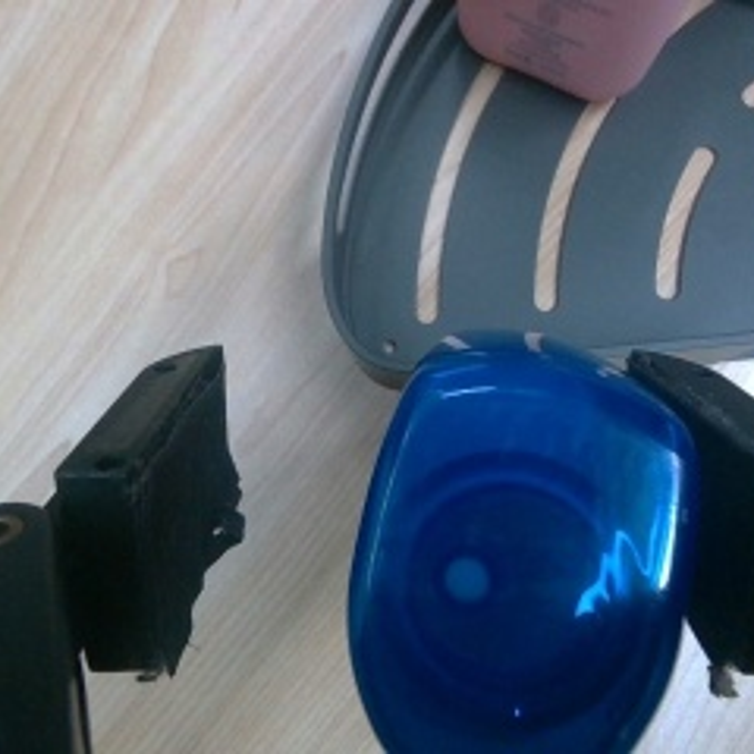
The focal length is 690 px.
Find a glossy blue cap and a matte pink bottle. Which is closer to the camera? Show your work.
Glossy blue cap: at (557, 541), depth ~ 7.2 cm
Matte pink bottle: at (579, 42), depth ~ 20.9 cm
Comparison: 7.2 < 20.9
Closer to the camera: glossy blue cap
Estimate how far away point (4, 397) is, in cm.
24.9
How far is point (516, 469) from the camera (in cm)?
7.3
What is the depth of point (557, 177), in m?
0.239
